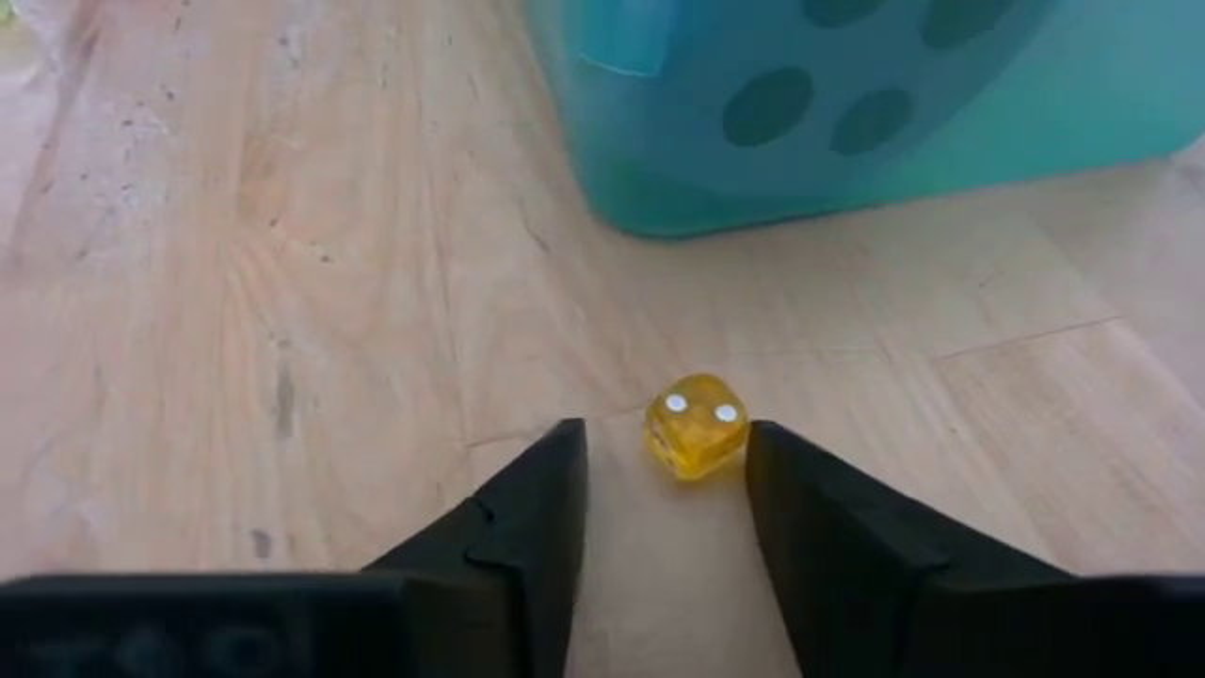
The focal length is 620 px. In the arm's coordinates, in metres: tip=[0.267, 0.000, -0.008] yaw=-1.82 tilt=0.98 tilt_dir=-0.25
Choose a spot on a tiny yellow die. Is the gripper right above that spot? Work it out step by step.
Tiny yellow die: pixel (695, 424)
Going straight down, the gripper lands at: (665, 451)
Offset right in the image ≈ 0.005 m
Offset up in the image ≈ 0.004 m
Image right, in the arm's axes = (cos(yaw), sin(yaw)) = (cos(-1.82), sin(-1.82)) = (-0.247, -0.969)
Image up, in the arm's axes = (-sin(yaw), cos(yaw)) = (0.969, -0.247)
Move = offset right × image right + offset up × image up = 0.005 × (-0.247, -0.969) + 0.004 × (0.969, -0.247) = (0.003, -0.006) m
Target = tip + move = (0.267, 0.000) + (0.003, -0.006) = (0.270, -0.006) m
Distance to move = √(0.003² + (-0.006)²) = 0.007 m
Lined up (within 0.02 m)? 0.007 < 0.02, so yes
